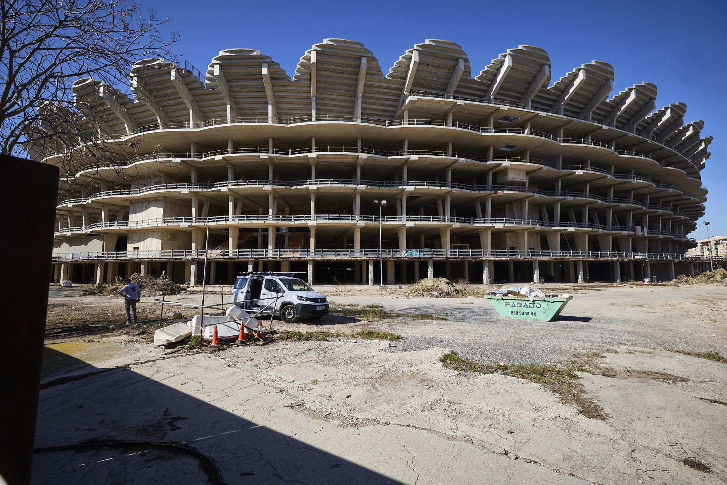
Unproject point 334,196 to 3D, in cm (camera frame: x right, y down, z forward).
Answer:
(-342, -536, 3766)

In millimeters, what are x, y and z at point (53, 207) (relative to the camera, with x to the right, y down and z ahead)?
(-1714, -192, 1788)

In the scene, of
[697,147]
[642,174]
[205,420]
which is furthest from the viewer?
[697,147]

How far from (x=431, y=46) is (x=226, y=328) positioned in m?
33.3

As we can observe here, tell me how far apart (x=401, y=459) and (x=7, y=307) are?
346 centimetres

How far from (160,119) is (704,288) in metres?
57.2

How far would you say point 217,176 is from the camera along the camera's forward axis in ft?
128

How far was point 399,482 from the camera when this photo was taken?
3043mm

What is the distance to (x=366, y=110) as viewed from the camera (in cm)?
3625

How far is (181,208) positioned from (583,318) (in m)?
39.8

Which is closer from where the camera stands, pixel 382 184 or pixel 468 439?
pixel 468 439

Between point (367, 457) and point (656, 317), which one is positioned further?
point (656, 317)

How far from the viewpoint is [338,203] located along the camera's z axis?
41594mm

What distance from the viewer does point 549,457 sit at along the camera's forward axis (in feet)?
11.4

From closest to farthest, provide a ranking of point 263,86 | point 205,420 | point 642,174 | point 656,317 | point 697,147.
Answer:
point 205,420 → point 656,317 → point 263,86 → point 642,174 → point 697,147

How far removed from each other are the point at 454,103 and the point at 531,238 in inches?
771

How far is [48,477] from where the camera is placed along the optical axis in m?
3.11

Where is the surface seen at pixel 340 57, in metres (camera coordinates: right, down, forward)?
(-2.20, -18.04, 31.50)

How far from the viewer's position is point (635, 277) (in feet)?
170

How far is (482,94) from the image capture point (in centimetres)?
3747

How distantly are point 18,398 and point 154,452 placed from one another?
257cm

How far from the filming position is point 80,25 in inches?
251

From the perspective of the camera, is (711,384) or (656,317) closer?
(711,384)
